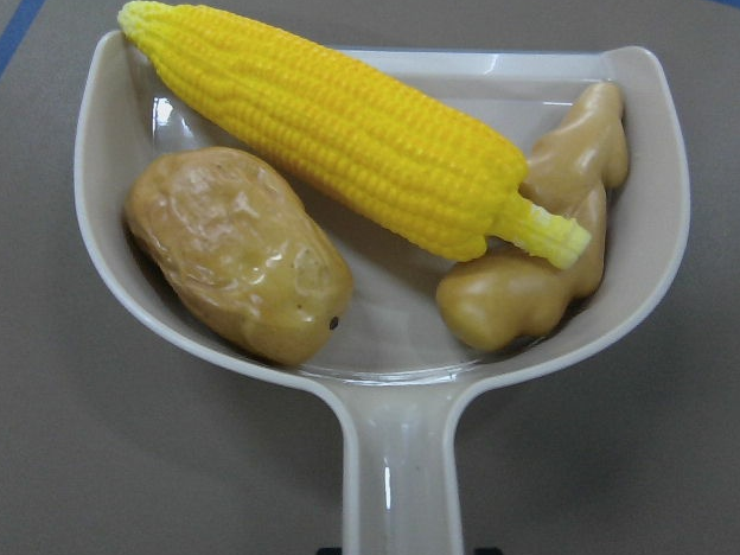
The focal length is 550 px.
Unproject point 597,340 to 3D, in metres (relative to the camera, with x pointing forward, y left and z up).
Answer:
(0.165, -0.068, -0.019)

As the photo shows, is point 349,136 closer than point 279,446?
Yes

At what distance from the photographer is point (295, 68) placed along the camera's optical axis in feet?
0.644

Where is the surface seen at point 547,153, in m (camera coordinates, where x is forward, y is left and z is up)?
(0.218, -0.070, 0.049)

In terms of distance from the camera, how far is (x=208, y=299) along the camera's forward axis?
17.4 centimetres

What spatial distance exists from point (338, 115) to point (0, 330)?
159 millimetres

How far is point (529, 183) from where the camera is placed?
0.693 ft

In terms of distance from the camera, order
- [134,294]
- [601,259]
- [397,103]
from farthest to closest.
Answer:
[601,259], [397,103], [134,294]

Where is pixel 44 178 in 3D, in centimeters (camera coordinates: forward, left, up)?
(23.8, 14.0, 4.3)

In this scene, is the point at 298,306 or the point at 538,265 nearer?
the point at 298,306

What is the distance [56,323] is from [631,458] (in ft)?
0.771

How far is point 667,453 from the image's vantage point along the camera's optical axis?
0.218 metres

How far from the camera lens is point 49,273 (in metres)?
0.227

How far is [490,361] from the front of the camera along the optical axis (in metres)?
0.215

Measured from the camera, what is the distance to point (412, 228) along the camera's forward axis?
0.193 metres

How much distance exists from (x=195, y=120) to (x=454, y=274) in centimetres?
12.9

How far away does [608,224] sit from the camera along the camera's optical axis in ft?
0.749

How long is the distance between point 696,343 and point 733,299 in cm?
2.7

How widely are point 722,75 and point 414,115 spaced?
0.594ft

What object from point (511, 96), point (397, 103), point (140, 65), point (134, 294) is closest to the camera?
point (134, 294)

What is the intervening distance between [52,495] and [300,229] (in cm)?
13.7

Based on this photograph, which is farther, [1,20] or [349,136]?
[1,20]

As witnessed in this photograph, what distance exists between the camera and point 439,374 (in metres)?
0.214
